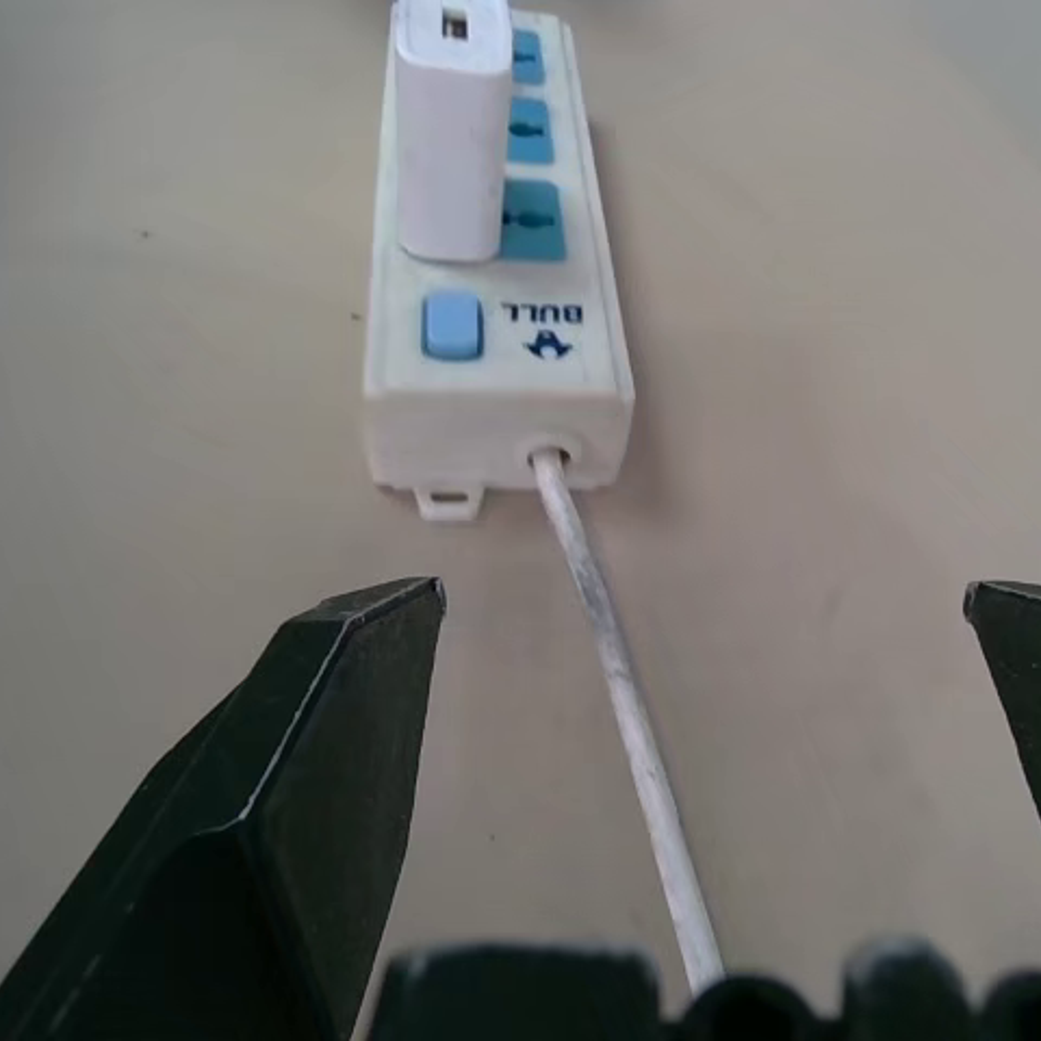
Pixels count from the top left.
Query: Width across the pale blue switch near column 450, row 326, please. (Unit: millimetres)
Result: 12mm
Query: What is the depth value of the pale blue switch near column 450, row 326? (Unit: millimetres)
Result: 168mm
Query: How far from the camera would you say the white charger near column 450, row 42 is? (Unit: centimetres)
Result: 15.8cm
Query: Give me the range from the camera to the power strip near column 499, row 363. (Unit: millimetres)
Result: 169mm
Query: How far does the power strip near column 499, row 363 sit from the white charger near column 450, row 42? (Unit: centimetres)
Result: 6.0cm
